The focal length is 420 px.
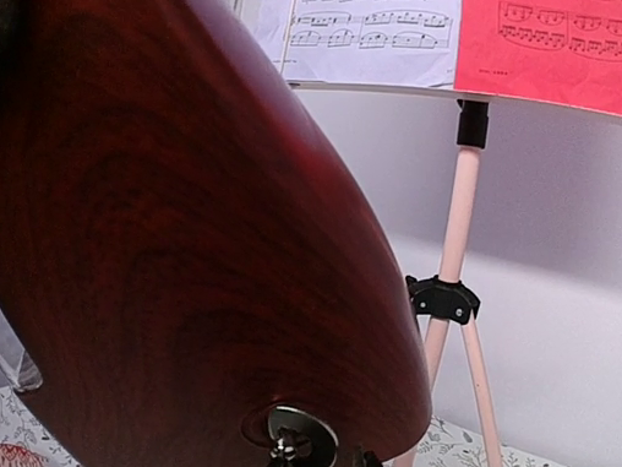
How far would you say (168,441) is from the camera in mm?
87

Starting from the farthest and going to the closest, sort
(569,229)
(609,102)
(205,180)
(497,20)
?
1. (569,229)
2. (497,20)
3. (609,102)
4. (205,180)

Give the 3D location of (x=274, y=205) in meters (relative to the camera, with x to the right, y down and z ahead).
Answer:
(-0.005, -0.004, 0.063)

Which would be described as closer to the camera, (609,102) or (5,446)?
(609,102)

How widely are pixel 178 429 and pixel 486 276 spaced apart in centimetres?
55.1

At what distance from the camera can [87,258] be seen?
6.2cm

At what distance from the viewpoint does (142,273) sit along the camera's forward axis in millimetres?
65

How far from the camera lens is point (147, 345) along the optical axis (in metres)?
0.072

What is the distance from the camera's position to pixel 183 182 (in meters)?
0.059

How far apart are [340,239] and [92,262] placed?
0.042 metres

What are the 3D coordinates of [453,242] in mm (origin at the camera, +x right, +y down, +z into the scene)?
(118, 6, 332)

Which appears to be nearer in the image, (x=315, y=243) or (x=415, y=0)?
(x=315, y=243)

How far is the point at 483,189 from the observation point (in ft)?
1.809

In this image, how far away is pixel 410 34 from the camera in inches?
11.39

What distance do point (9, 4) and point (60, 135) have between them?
2.1cm

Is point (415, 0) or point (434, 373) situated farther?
point (434, 373)

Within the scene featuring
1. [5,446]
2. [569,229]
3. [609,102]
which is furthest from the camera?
[569,229]

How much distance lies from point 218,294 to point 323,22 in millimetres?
327

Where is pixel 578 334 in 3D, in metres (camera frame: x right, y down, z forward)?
(0.367, 0.134, 0.480)

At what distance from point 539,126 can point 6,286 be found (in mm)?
585

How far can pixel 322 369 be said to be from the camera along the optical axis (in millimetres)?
81

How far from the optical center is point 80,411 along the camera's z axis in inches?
3.12

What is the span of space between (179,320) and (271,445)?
0.139 ft
